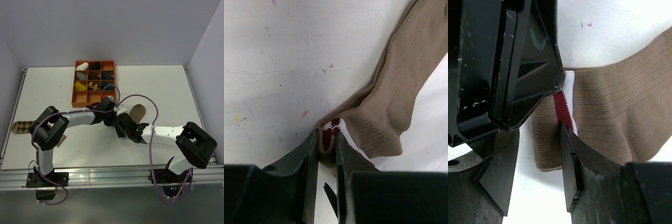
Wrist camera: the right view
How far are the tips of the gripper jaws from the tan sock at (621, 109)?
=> Roughly 0.071 m
